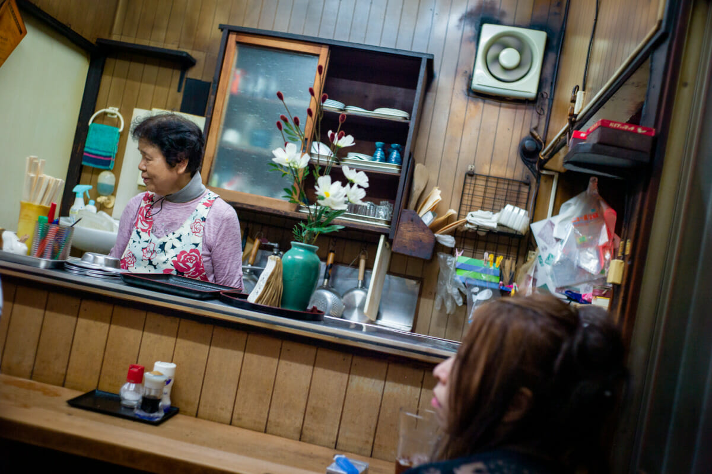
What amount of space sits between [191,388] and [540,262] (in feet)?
6.09

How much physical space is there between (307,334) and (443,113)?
7.62 feet

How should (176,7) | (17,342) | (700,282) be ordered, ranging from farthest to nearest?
(176,7) → (17,342) → (700,282)

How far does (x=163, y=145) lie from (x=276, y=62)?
4.62 feet

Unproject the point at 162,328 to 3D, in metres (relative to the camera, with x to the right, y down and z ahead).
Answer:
(-0.51, 0.24, 1.38)

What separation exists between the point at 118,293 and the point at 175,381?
0.89ft

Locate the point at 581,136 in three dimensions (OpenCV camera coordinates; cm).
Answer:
(77, -34, 179)

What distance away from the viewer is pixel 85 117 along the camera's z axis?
3.50 metres

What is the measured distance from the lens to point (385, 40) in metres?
3.38

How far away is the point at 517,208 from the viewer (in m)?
2.99

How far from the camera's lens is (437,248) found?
320 centimetres

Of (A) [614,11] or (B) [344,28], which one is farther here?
(B) [344,28]

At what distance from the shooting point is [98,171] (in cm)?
349

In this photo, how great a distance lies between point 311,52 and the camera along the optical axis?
10.0 ft

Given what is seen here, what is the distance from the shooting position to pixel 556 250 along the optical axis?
238cm

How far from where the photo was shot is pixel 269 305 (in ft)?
4.82

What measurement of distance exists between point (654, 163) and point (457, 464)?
0.96 m

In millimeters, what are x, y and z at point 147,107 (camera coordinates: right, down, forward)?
(-1387, -864, 3498)

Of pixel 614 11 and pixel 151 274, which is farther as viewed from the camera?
pixel 614 11

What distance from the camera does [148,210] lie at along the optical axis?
2.02 m

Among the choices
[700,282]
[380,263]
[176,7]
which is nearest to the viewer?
[700,282]

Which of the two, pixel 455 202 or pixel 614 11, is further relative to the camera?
pixel 455 202

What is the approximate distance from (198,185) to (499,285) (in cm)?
176
